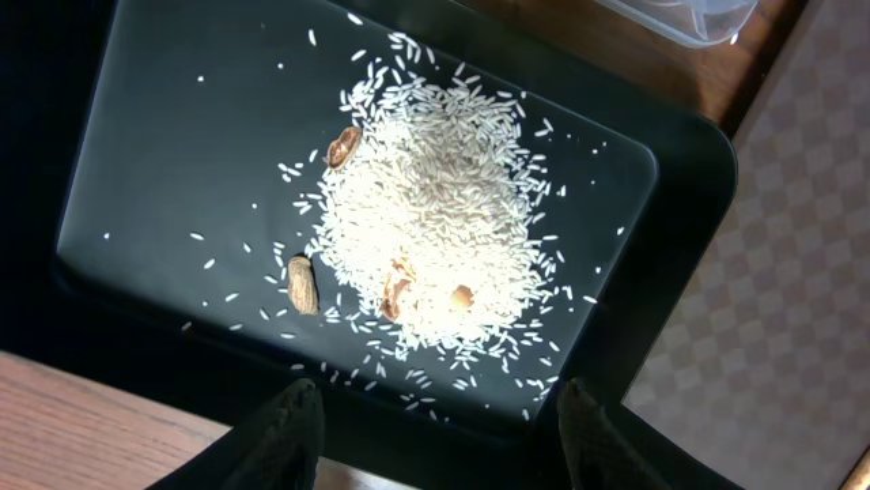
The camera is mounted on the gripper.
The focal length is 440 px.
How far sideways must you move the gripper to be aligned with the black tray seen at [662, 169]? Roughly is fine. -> 0.10 meters right, roughly.
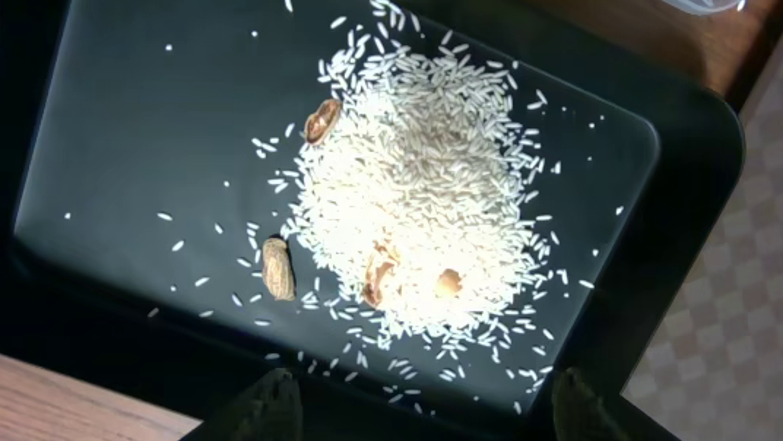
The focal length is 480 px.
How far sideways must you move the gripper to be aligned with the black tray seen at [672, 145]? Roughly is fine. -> 0.11 meters right, roughly.
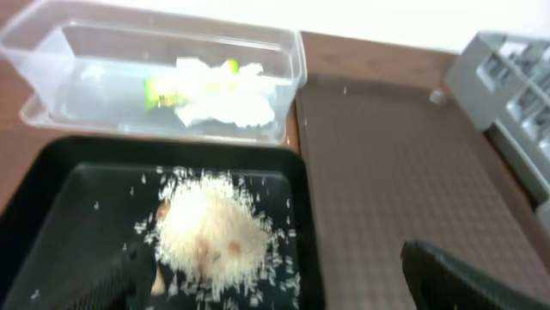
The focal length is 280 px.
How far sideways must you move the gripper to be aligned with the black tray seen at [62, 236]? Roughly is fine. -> 0.20 meters left, roughly.
